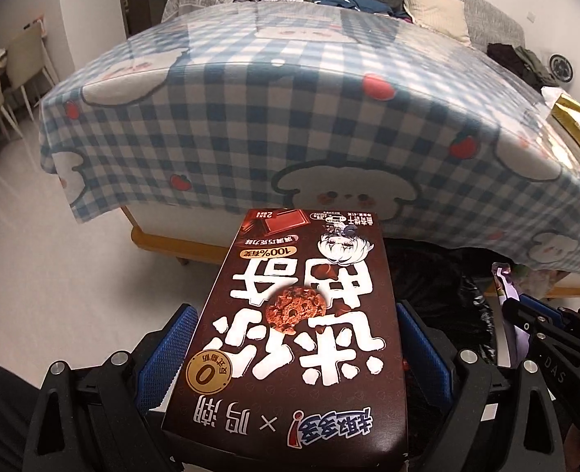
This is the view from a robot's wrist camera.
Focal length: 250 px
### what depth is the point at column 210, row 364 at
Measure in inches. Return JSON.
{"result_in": 3.5}

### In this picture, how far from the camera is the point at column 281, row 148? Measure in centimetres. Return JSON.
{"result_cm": 18.1}

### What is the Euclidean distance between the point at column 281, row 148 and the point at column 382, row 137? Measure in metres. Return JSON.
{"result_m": 0.074}

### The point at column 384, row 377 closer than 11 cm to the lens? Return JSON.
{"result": true}

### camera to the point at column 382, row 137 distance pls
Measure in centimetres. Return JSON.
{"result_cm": 15.8}

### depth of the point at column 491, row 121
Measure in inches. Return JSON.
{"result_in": 5.0}

